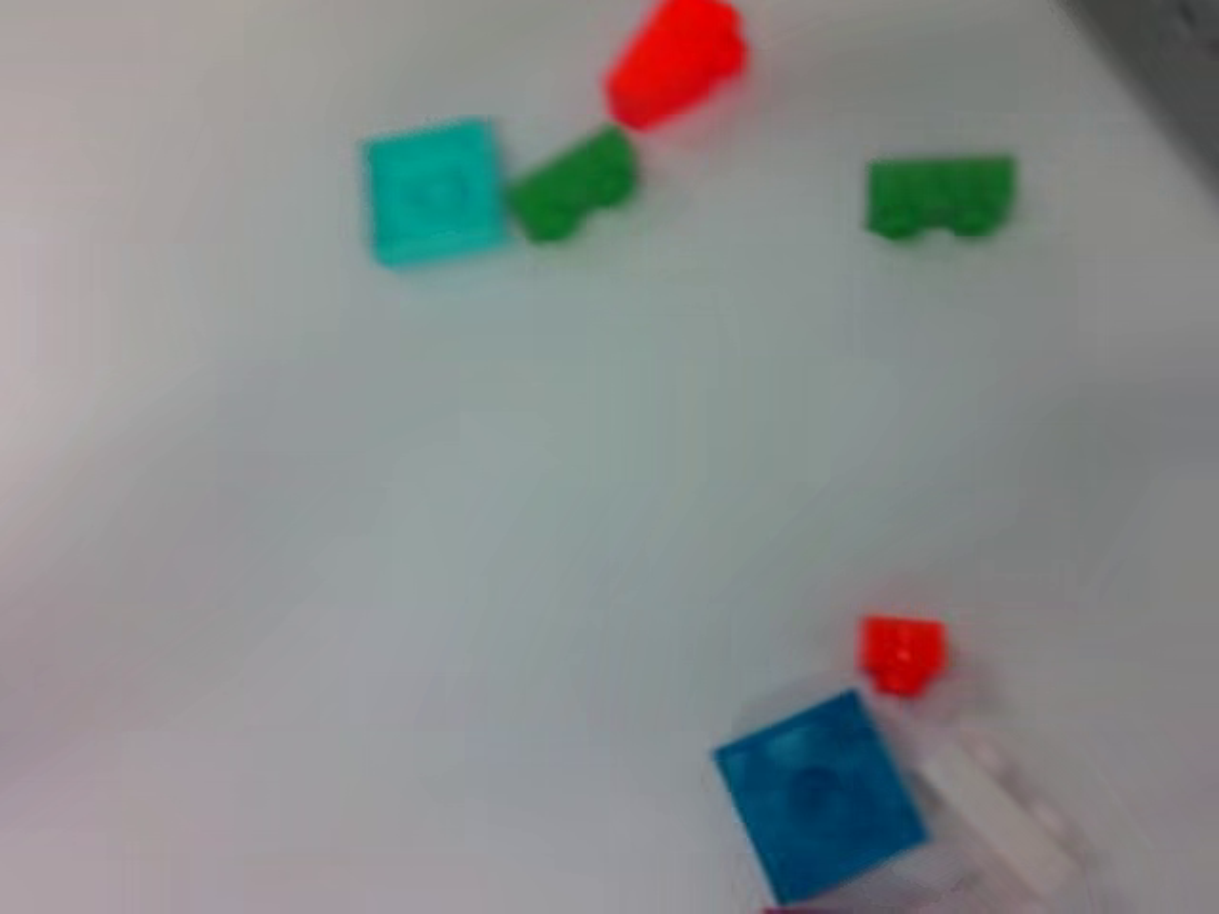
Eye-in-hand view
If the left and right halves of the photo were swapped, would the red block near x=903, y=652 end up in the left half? yes
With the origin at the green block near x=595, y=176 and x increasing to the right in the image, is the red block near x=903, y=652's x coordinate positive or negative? positive
